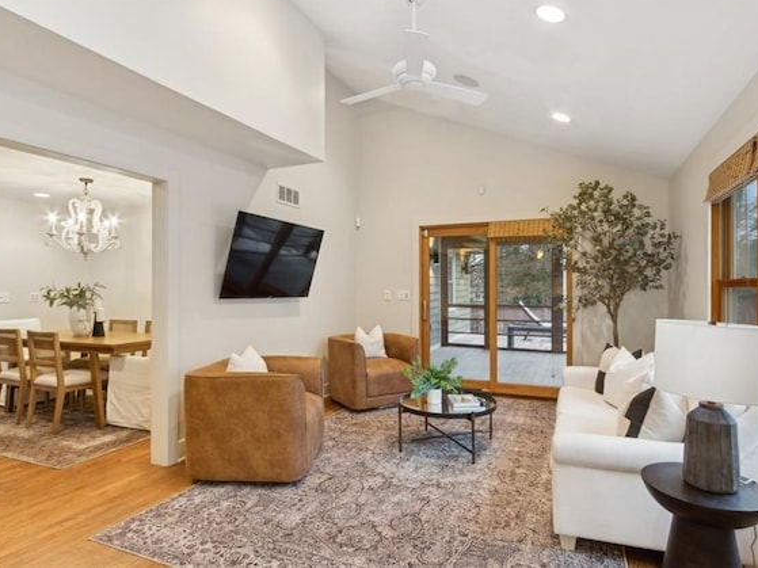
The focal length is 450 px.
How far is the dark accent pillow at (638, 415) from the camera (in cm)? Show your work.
Edges: (649, 387), (630, 437)
True size: about 28.2 cm
Apparent size = sqrt((649 - 630)^2 + (437 - 387)^2) = 53 px
Depth = focal length * true size / apparent size = 450 * 28.2 / 53 = 239.4 cm
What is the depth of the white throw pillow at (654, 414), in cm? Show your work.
Edges: (624, 415), (685, 415)
True size: about 31.1 cm
Apparent size = 685 - 624 = 61 px
Depth = focal length * true size / apparent size = 450 * 31.1 / 61 = 229.4 cm
